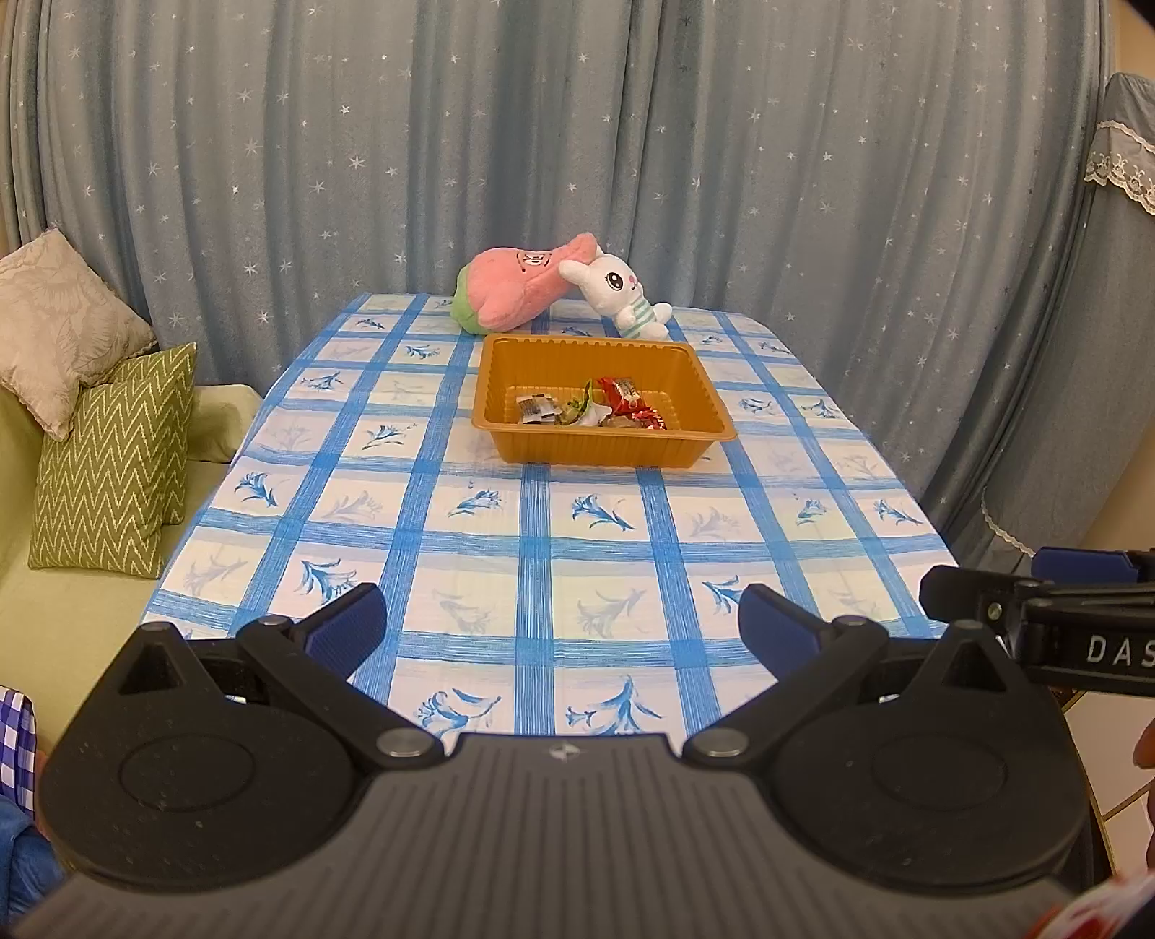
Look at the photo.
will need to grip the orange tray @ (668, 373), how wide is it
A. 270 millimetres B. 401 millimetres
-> A
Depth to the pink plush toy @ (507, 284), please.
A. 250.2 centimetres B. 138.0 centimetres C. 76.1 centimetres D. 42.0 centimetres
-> C
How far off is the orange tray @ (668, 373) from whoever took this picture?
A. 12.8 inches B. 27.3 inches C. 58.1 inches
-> B
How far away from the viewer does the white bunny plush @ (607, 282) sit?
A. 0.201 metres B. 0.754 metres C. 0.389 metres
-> B
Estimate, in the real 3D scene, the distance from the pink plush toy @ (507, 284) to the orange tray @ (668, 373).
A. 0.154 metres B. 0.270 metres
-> B
